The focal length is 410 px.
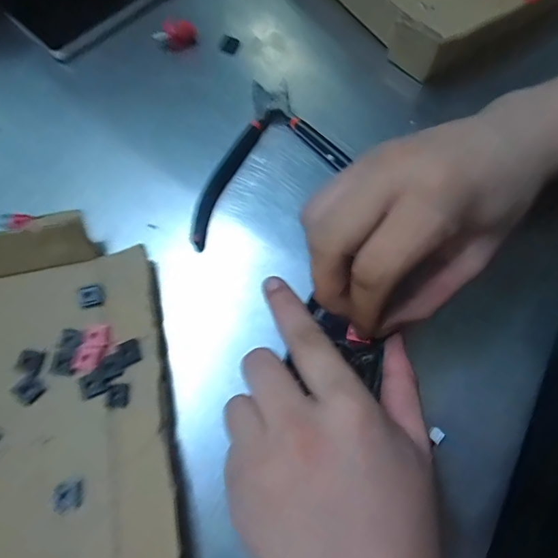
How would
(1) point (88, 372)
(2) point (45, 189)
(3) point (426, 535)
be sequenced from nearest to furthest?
1. (3) point (426, 535)
2. (1) point (88, 372)
3. (2) point (45, 189)

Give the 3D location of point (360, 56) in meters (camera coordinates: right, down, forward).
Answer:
(0.070, -0.190, 0.350)

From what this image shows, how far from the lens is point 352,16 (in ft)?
1.146

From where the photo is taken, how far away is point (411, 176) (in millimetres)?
174

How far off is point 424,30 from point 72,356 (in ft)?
1.070

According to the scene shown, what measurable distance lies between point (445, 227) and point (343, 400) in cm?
8.4

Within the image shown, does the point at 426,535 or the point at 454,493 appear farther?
the point at 454,493

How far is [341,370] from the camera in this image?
0.181 metres

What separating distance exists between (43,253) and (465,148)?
0.801 feet

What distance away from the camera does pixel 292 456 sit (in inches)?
6.32

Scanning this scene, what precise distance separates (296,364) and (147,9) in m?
0.342

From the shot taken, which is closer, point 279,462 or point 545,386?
point 279,462

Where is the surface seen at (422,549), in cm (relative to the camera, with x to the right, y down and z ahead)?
(5.5, 10.4, 15.5)

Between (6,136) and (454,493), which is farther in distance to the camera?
(6,136)

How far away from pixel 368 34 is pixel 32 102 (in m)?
0.277

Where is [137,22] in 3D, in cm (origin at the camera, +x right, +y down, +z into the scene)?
(-12.1, -22.0, 35.6)

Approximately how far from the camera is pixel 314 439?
0.527 feet

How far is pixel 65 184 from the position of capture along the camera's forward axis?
304 mm

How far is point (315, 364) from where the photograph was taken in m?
0.190

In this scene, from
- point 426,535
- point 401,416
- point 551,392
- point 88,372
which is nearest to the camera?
point 426,535

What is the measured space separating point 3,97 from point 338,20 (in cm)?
28.1

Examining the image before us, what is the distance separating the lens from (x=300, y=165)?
11.78 inches

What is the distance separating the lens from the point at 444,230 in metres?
0.171
